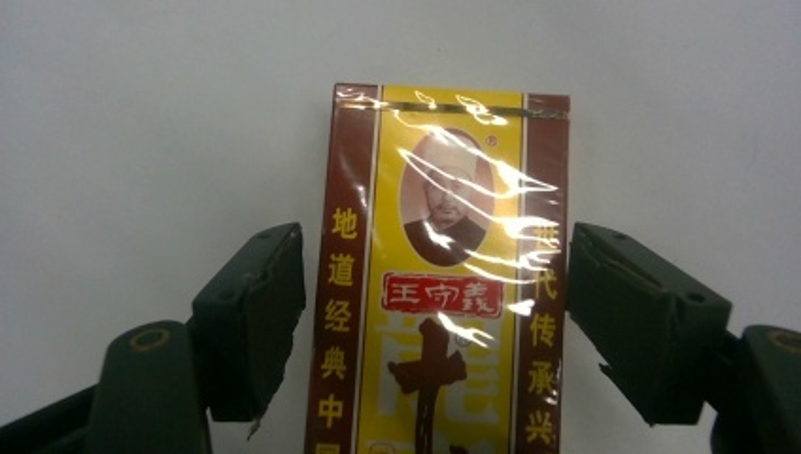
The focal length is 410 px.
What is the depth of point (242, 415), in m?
0.069
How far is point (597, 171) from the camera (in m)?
0.123
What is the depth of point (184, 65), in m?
0.129
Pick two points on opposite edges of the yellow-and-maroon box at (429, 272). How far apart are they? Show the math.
Physical size: about 5.0 cm
Edges: (321, 268), (564, 278)
Size in the image = sqrt((564 - 321)^2 + (278 - 268)^2) = 243 px
